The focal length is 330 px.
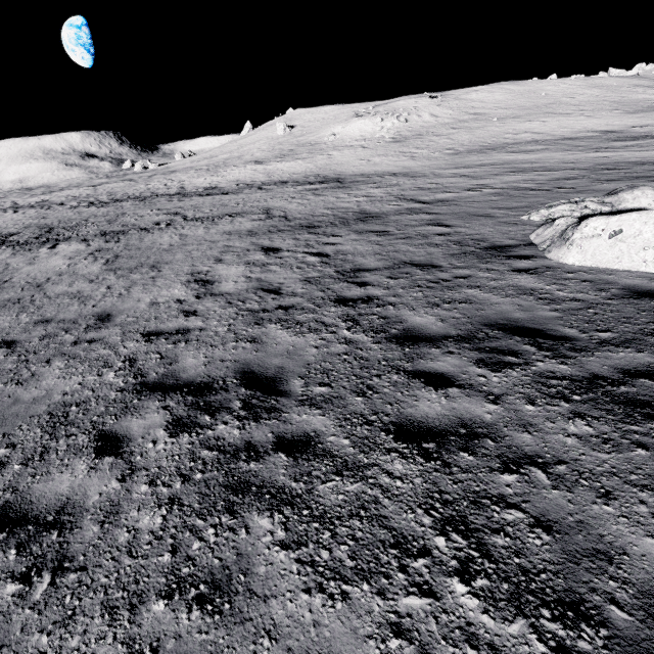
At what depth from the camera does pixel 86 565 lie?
2654 mm

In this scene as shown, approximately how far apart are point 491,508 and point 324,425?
1.78 meters

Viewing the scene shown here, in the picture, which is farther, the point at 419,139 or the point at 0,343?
the point at 419,139

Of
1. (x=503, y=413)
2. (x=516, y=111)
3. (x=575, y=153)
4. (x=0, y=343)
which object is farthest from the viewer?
(x=516, y=111)

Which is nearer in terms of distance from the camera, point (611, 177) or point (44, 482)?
point (44, 482)

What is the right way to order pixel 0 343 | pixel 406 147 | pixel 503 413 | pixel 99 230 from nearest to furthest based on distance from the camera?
pixel 503 413, pixel 0 343, pixel 99 230, pixel 406 147

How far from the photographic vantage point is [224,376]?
16.6ft

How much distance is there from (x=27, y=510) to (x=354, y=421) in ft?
11.2

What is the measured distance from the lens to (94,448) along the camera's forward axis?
3963 mm

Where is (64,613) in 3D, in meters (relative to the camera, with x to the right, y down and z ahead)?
(-1.89, 2.06, 2.36)

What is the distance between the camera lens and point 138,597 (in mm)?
2385

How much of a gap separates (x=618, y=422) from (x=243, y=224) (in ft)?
53.4

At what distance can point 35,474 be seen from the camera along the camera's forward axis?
3.69 metres

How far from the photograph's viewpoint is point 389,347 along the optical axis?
5164mm

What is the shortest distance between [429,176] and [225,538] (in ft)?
85.9

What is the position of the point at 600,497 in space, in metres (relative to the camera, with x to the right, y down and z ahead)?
(2.13, 1.33, 2.55)

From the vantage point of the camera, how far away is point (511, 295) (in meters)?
6.30

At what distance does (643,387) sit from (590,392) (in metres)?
0.55

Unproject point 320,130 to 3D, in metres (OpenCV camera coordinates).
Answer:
(-1.19, -35.21, 58.53)

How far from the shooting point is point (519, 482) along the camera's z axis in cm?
276

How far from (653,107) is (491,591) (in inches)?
2297

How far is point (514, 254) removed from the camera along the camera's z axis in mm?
8438

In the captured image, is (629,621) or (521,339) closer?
(629,621)
